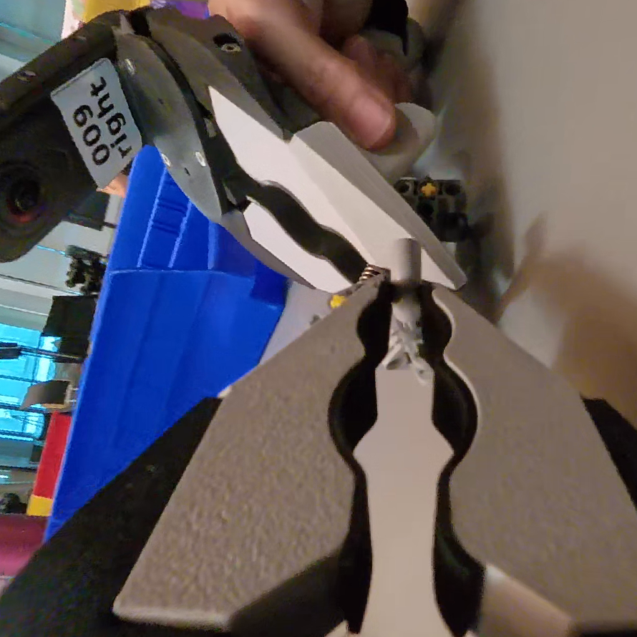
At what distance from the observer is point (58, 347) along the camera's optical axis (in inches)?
198.52

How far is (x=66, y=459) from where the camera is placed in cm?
43.1

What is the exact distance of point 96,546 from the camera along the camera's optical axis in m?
0.075

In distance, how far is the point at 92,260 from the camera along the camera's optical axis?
11.844 ft

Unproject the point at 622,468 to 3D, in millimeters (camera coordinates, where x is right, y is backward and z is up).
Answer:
(44, -76, -22)

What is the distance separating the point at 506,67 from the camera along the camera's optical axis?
0.199 metres

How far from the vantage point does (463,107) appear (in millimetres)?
222

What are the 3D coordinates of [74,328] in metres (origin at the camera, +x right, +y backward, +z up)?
(-1.488, -3.940, -0.086)

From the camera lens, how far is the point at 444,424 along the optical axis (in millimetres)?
104

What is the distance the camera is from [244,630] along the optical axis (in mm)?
63

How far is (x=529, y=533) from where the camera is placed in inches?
2.71

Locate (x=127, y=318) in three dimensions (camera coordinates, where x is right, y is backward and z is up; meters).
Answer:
(-0.107, -0.360, -0.002)
